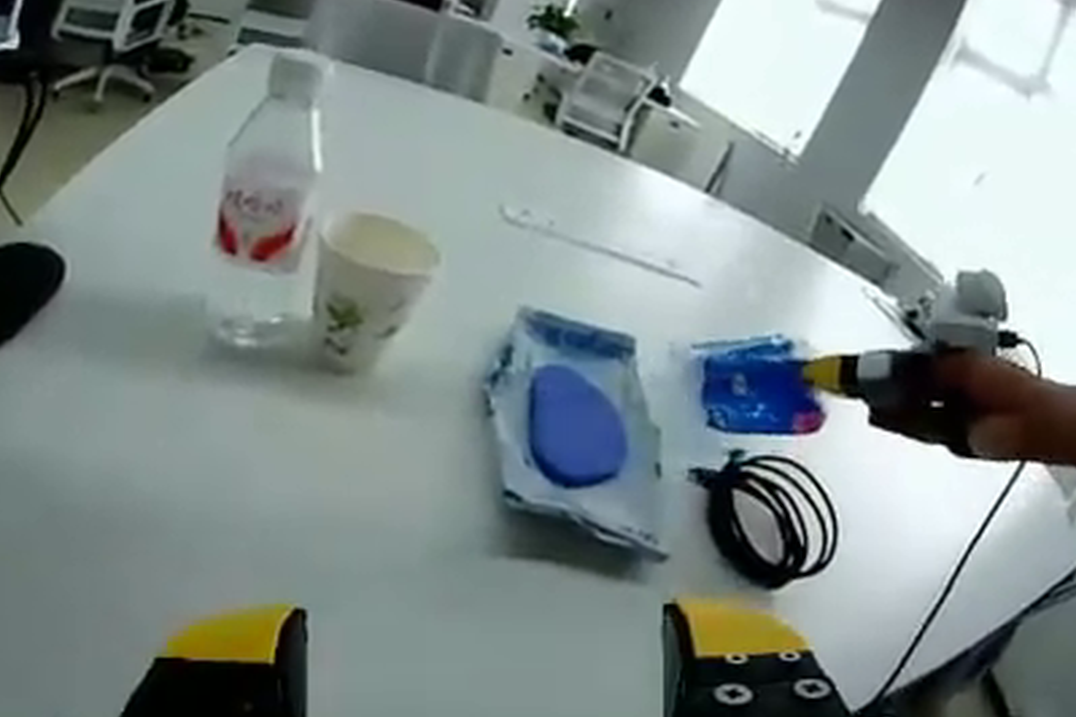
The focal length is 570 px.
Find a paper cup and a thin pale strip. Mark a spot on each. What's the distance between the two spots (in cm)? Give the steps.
Paper cup: pixel (368, 287), depth ≈ 30.6 cm
Thin pale strip: pixel (591, 243), depth ≈ 69.5 cm
Gap across the image ≈ 22.4 cm
Depth gap = 69.5 − 30.6 = 38.9 cm
Distance = √(gap across the image² + depth gap²) = √(22.4² + 38.9²) = 44.9 cm
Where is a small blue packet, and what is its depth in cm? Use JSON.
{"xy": [753, 386], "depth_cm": 45.2}
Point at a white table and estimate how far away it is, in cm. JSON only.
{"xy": [146, 502], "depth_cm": 22.6}
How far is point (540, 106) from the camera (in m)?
3.579
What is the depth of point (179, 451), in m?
0.254
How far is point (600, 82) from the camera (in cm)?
324.7
